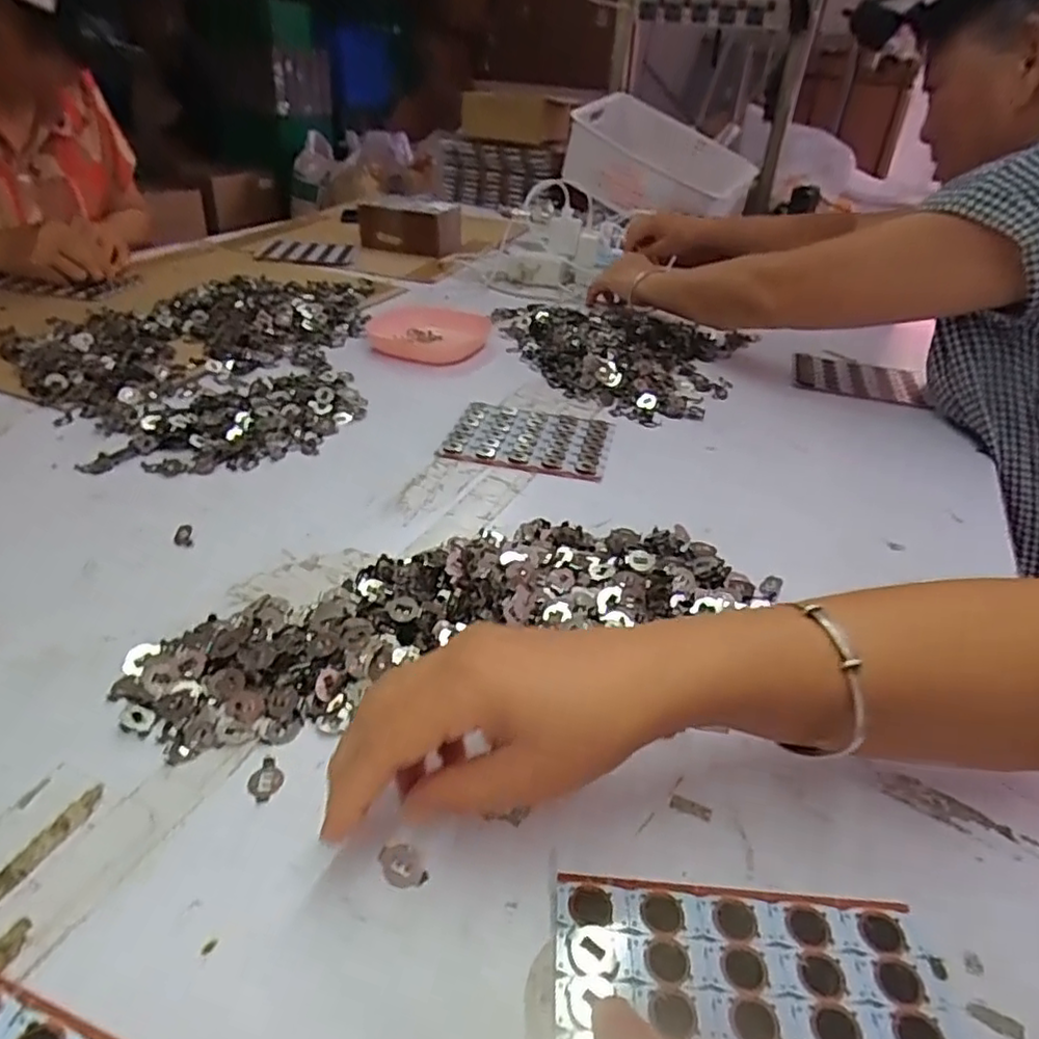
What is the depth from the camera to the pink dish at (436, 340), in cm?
84.1
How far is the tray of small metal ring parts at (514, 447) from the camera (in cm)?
64.1
